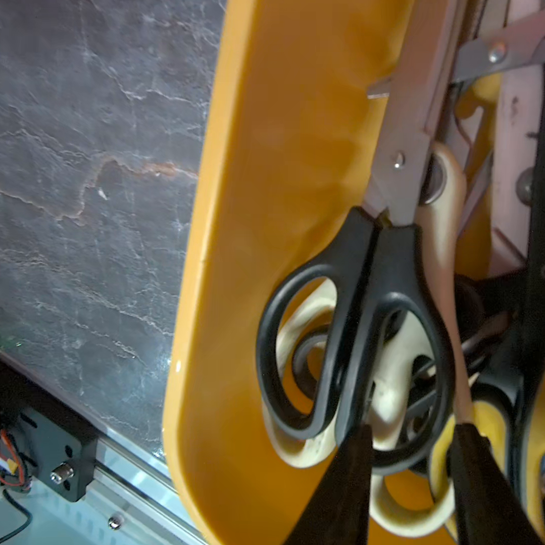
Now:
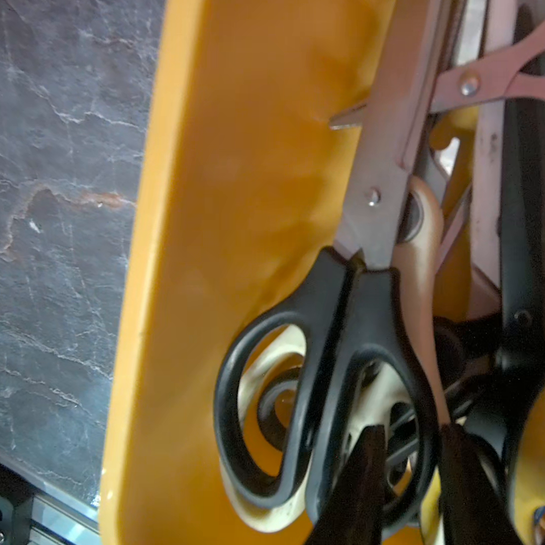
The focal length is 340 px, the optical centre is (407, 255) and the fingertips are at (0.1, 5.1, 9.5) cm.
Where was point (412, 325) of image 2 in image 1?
[433, 281]
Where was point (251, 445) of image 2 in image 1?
[287, 389]
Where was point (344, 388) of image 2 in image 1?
[368, 329]
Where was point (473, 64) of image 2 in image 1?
[498, 32]
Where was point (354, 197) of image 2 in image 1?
[381, 160]
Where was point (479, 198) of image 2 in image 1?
[499, 161]
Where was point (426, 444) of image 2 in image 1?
[442, 395]
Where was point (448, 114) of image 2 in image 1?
[472, 83]
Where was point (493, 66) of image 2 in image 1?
[519, 33]
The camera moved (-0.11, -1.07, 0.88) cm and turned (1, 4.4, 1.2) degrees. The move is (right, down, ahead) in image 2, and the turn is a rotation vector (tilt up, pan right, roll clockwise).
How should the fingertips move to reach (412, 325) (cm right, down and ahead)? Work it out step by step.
In image 1: (433, 281)
Lens distortion: small
Corrected for the turn = (433, 281) rotated by (-1, -4.4, -1.2) degrees = (407, 287)
Parallax in y = 287 − 325 = -38 px
Pixels from centre = 287 − 255 = 32 px
Depth = (focal length × move down − pixels from centre × move ahead) / parallax = (340 × (-1.07) − 32 × 0.88) / (-38) = (-363.8 − 28.16) / (-38) = -391.96 / (-38) = 10.3 cm
Right of the camera = (x − centre x) × depth / focal length = (412 − 407) × 10.3 / 340 = 0.2 cm
Down from the camera = (y − centre y) × depth / focal length = (325 − 255) × 10.3 / 340 = 2.1 cm
Offset = (right, down, depth) − fingertips = (0.2, 2.1, 10.3) − (0.1, 5.1, 9.5) = (0.1, -3.0, 0.8) cm
Between the fingers? no
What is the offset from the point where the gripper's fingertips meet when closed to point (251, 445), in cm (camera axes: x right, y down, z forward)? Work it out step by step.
In image 1: (287, 389)
Lens distortion: small
Corrected for the turn = (287, 389) rotated by (-1, -4.4, -1.2) degrees = (259, 403)
Parallax in y = 403 − 445 = -42 px
Pixels from centre = 403 − 255 = 148 px
Depth = (focal length × move down − pixels from centre × move ahead) / parallax = (340 × (-1.07) − 148 × 0.88) / (-42) = (-363.8 − 130.24) / (-42) = -494.04 / (-42) = 11.8 cm
Right of the camera ≈ -5.4 cm
Down from the camera ≈ 6.2 cm
Offset = (right, down, depth) − fingertips = (-5.4, 6.2, 11.8) − (0.1, 5.1, 9.5) = (-5.5, 1.1, 2.3) cm
Between the fingers? no
